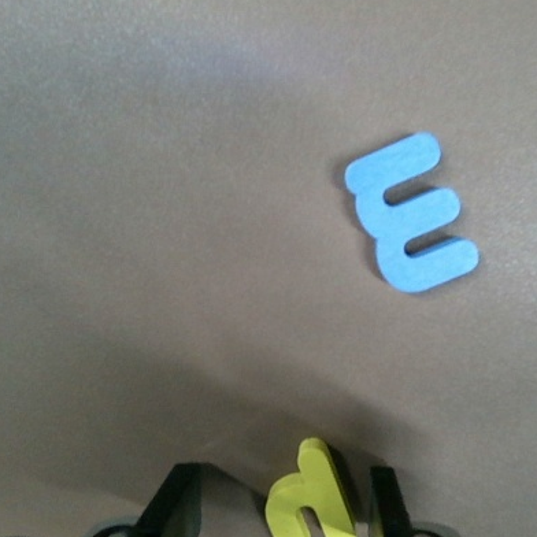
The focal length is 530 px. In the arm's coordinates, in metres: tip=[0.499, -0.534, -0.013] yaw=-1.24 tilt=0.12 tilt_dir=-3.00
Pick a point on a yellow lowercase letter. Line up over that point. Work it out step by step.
Yellow lowercase letter: pixel (313, 502)
Going straight down, the gripper lands at: (283, 509)
Gap right in the picture ≈ 0.010 m
Gap up in the picture ≈ 0.010 m
Picture right, in the arm's axes = (cos(yaw), sin(yaw)) = (cos(-1.24), sin(-1.24)) = (0.325, -0.946)
Picture up, in the arm's axes = (-sin(yaw), cos(yaw)) = (0.946, 0.325)
Move = gap right · picture right + gap up · picture up = 0.010 · (0.325, -0.946) + 0.010 · (0.946, 0.325) = (0.013, -0.006) m
Target = tip + move = (0.499, -0.534) + (0.013, -0.006) = (0.512, -0.540) m
Distance to move = √(0.013² + (-0.006)²) = 0.014 m
Lined up already (within 0.02 m)? 0.014 < 0.02, so yes
